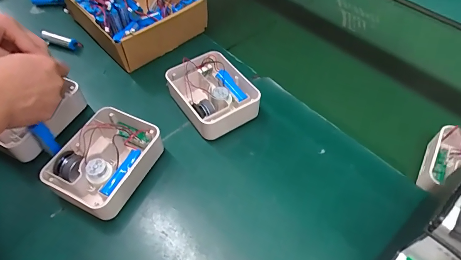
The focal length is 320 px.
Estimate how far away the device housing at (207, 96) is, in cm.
47.8
